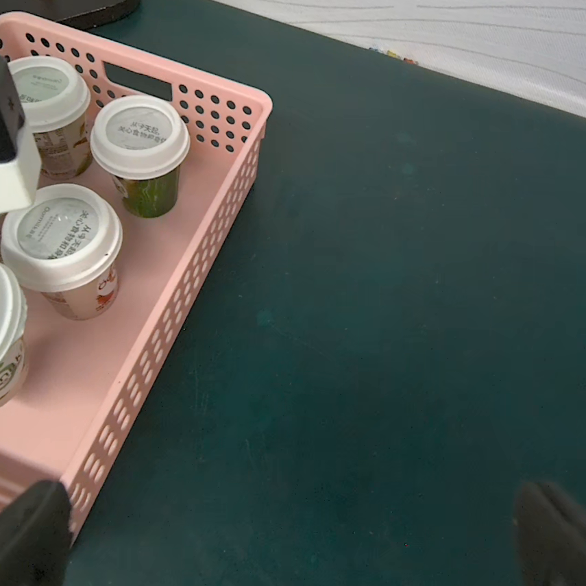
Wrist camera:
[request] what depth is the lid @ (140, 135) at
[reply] The camera is 36.0 cm from the lid @ (140, 135).
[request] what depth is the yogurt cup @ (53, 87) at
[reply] The camera is 37.1 cm from the yogurt cup @ (53, 87).
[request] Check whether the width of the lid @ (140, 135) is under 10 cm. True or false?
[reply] True
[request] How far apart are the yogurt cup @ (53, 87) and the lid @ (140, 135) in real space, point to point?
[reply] They're about 8.5 cm apart.
